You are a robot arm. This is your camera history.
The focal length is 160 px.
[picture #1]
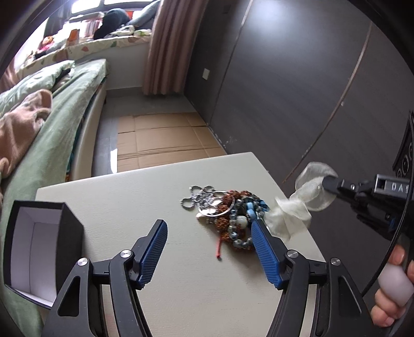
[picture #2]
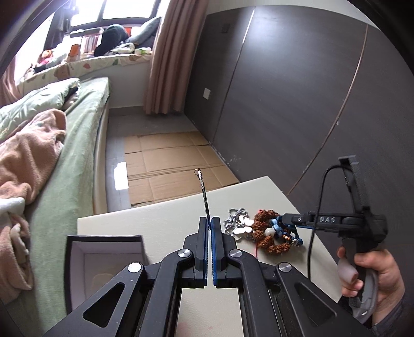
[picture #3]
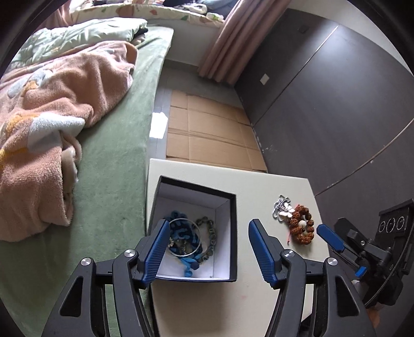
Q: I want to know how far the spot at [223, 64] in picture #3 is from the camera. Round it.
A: 119 cm
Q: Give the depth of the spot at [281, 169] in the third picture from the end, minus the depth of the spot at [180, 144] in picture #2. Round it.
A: -54 cm
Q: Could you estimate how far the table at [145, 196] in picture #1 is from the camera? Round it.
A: 21 cm
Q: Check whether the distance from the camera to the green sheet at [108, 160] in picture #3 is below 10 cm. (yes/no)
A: No
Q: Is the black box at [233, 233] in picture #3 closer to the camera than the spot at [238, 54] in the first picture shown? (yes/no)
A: Yes
